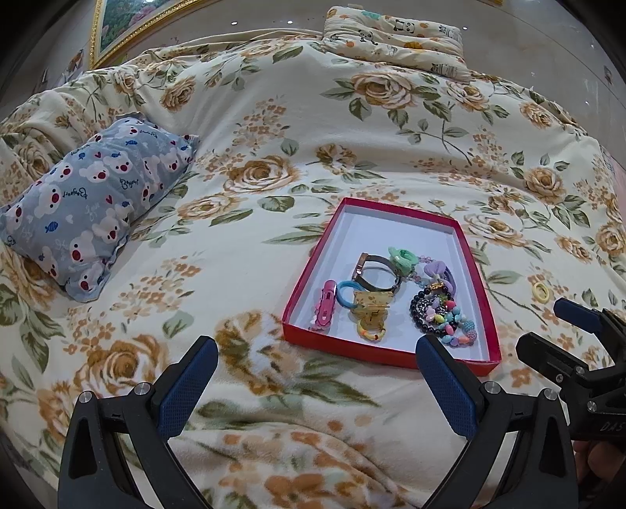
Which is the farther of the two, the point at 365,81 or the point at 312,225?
the point at 365,81

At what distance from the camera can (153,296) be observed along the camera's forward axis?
11.64 inches

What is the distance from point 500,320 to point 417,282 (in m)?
0.121

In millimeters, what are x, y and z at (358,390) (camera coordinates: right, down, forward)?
(36, 107, 190)

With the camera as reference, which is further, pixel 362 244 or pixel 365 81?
pixel 365 81

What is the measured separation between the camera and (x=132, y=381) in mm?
194

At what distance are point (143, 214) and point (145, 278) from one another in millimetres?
274

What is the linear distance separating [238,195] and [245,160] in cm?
10.9

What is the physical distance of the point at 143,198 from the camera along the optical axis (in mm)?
451

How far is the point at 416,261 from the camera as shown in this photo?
0.299m

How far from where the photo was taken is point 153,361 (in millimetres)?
216

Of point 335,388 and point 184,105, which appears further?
point 184,105

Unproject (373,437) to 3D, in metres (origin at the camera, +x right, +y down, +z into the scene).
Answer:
(0.044, 0.132, 0.150)

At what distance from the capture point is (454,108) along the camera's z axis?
477mm

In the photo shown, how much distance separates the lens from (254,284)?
0.941 feet

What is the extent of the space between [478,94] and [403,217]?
534 millimetres

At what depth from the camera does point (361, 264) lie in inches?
10.78

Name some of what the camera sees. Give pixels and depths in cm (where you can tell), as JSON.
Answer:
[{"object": "shallow red tray", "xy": [303, 283], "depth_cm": 25.6}, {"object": "yellow hair ring", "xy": [541, 292]}, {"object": "grey bear-print pillow", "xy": [93, 204]}]
